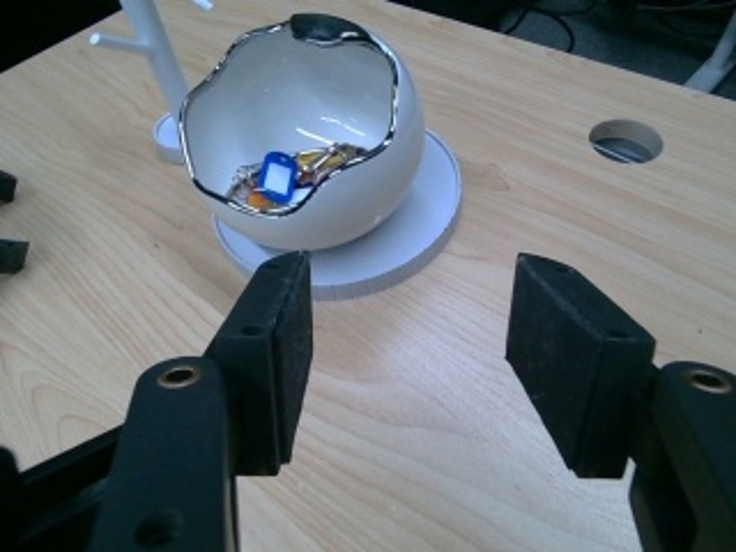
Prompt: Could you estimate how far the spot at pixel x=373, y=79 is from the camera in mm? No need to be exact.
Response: 283 millimeters

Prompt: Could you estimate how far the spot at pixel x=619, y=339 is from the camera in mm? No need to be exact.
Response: 73 millimeters

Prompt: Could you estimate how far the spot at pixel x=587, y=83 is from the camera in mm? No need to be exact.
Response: 400 millimeters

